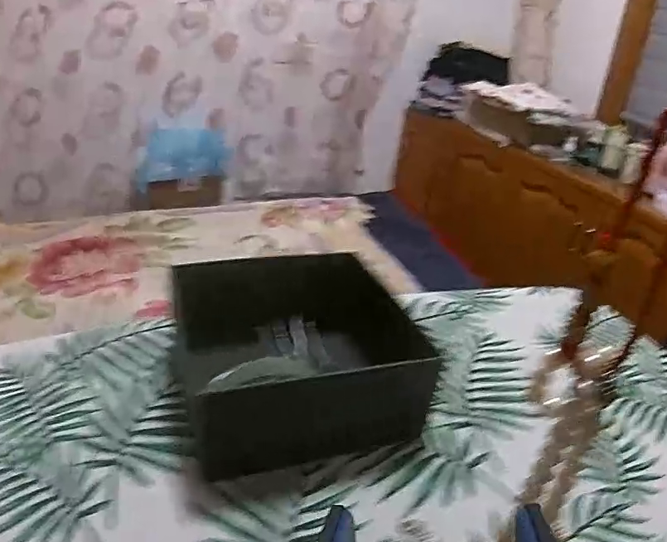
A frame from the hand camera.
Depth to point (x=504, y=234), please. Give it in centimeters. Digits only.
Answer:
175.2
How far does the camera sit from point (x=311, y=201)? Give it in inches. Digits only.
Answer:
59.2
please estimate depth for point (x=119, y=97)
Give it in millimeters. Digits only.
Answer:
1802
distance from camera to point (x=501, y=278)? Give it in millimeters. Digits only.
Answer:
1775
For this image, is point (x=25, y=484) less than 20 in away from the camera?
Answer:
Yes
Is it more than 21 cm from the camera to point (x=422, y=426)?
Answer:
Yes
